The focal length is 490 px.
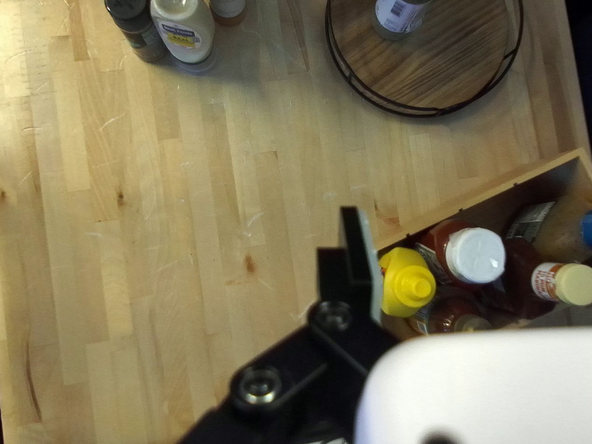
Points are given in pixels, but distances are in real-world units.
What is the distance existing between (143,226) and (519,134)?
489 mm

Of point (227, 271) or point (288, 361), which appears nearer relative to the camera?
point (288, 361)

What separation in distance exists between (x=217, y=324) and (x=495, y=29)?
501mm

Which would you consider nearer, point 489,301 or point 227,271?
point 489,301

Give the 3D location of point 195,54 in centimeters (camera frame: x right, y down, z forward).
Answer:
(-11.3, -18.9, 55.4)

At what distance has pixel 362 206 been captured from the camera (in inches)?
24.00

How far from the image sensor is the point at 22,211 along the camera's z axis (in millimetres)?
581

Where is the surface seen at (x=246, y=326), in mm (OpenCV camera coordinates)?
(-60, 126, 592)

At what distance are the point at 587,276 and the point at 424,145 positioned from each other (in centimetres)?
25.9

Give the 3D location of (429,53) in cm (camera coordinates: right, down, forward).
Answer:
(16.5, -20.8, 59.9)

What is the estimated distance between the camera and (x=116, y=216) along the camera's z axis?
0.589 meters

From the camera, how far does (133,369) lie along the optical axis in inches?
22.88

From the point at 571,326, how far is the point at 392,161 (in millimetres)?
313

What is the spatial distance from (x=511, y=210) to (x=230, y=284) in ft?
1.165

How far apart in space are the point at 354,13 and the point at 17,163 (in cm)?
44.1

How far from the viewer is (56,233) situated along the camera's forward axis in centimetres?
58.3

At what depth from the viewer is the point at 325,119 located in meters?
0.612

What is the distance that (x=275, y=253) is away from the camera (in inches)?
23.60

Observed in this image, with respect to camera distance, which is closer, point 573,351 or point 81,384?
point 573,351

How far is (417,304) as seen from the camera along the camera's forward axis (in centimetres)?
45.6

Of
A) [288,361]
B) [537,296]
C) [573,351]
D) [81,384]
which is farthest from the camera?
[81,384]

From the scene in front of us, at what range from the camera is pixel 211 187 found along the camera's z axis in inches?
23.55

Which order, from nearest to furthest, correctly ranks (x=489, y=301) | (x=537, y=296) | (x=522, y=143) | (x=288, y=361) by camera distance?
(x=288, y=361)
(x=537, y=296)
(x=489, y=301)
(x=522, y=143)
